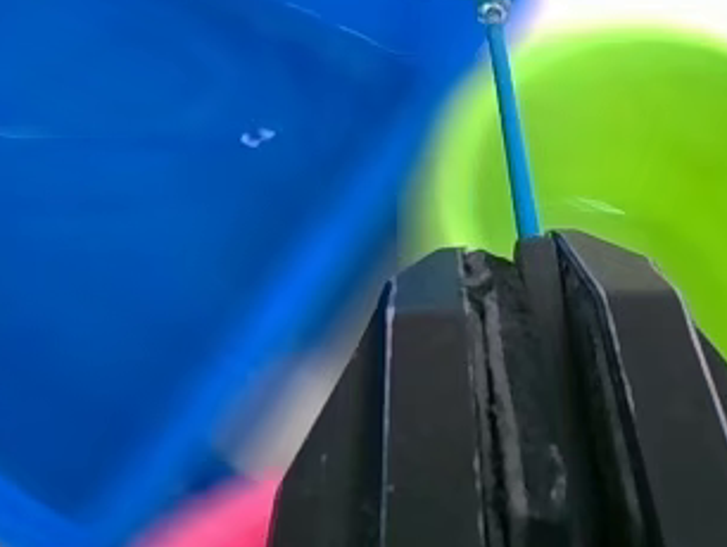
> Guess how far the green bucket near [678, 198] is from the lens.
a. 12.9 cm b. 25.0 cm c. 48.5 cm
b
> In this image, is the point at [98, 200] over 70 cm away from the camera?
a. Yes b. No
b
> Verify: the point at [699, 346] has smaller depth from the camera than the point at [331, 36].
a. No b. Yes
b
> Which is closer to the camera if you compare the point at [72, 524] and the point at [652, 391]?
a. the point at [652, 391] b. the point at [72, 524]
a
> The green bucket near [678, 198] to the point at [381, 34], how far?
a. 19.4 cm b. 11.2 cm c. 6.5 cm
b
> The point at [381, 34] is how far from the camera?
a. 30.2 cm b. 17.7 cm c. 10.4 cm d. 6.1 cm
a
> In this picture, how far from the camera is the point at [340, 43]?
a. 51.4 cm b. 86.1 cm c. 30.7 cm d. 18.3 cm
c
